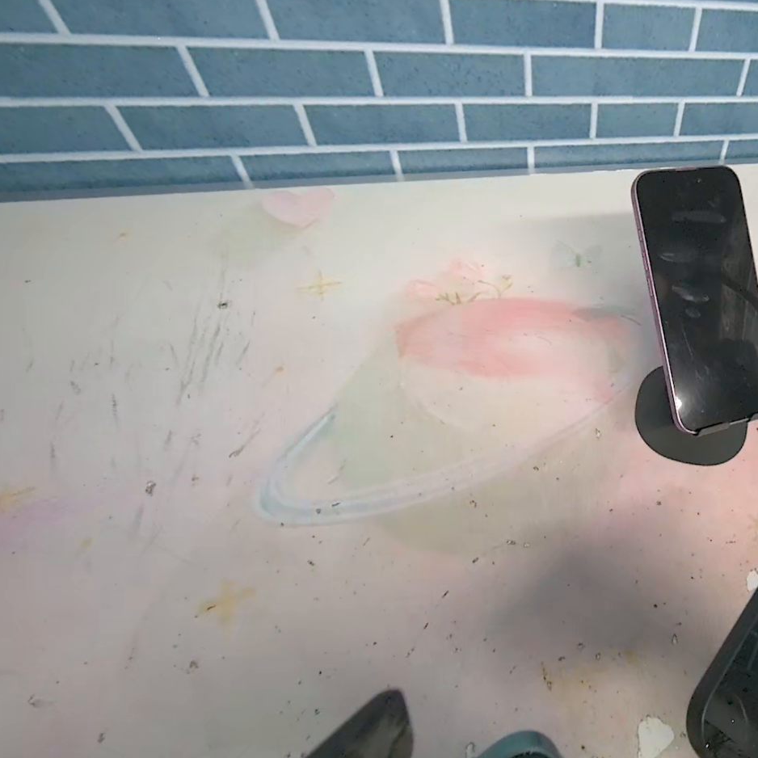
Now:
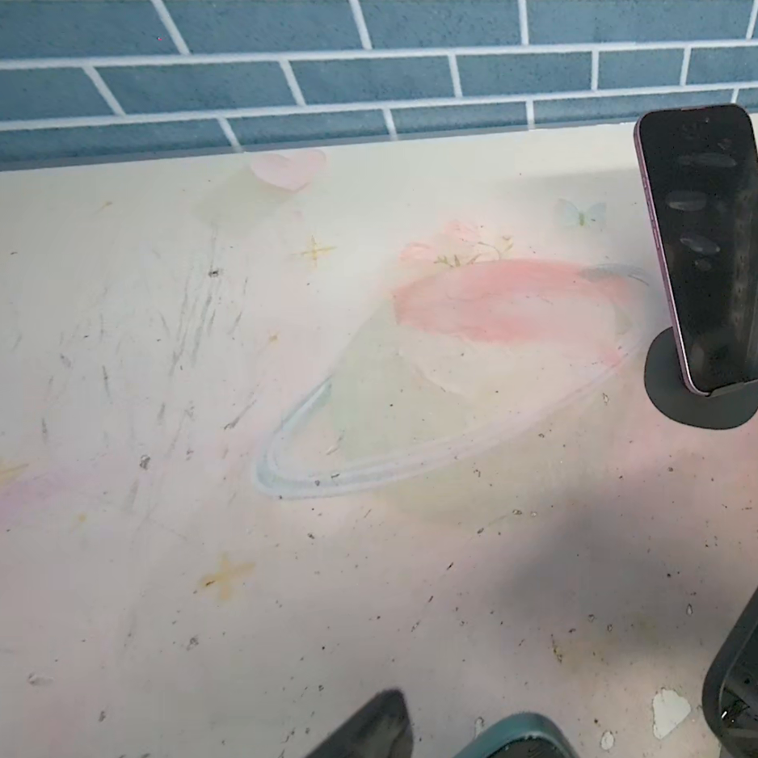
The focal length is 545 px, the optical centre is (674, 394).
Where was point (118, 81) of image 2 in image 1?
[138, 119]
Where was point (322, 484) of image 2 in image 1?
[322, 512]
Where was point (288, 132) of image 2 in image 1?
[297, 169]
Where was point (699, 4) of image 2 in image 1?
[693, 64]
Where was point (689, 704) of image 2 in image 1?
[673, 731]
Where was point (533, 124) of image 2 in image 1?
[533, 168]
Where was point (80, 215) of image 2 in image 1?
[94, 245]
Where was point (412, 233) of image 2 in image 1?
[415, 270]
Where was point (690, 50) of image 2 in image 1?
[684, 105]
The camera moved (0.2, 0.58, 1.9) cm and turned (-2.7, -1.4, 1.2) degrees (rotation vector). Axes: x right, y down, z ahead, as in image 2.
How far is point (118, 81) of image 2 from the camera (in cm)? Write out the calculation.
Same point in image 1: (138, 119)
Lens distortion: small, but non-square pixels can throw off triangulation
Depth ≈ 40.7 cm
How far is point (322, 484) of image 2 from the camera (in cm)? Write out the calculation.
Same point in image 1: (322, 512)
Lens distortion: small, but non-square pixels can throw off triangulation
Depth ≈ 30.6 cm
